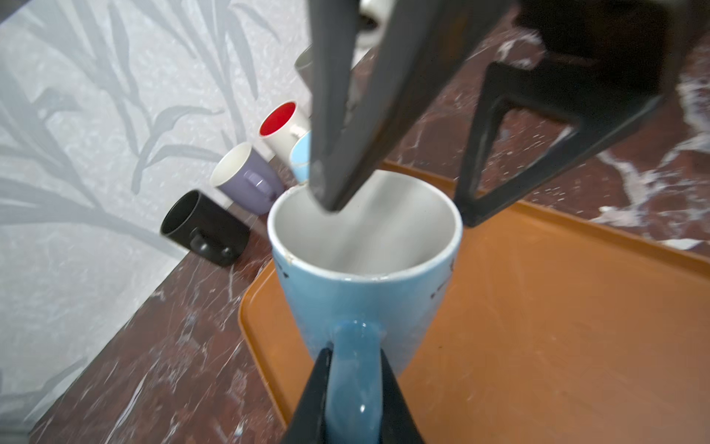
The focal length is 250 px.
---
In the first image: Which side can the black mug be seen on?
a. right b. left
b.

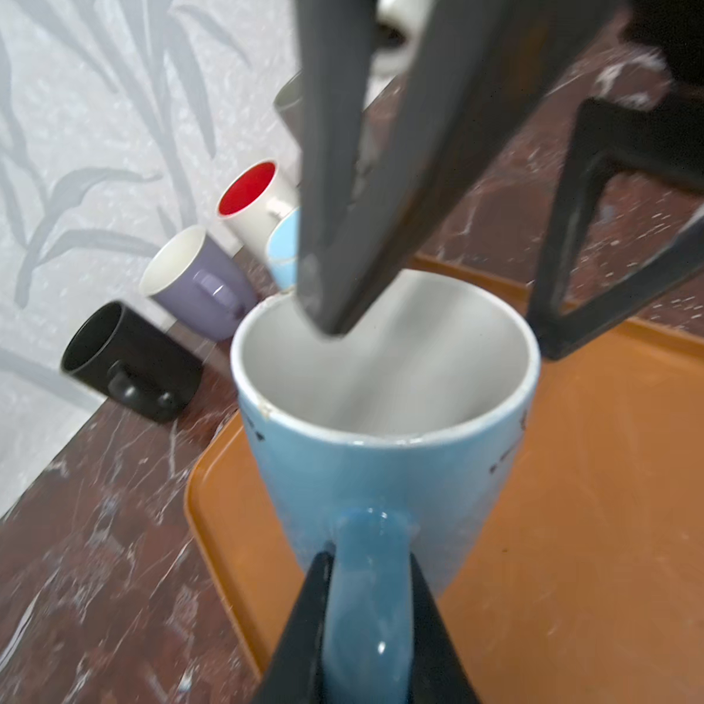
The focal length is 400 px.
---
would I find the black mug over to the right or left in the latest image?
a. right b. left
b.

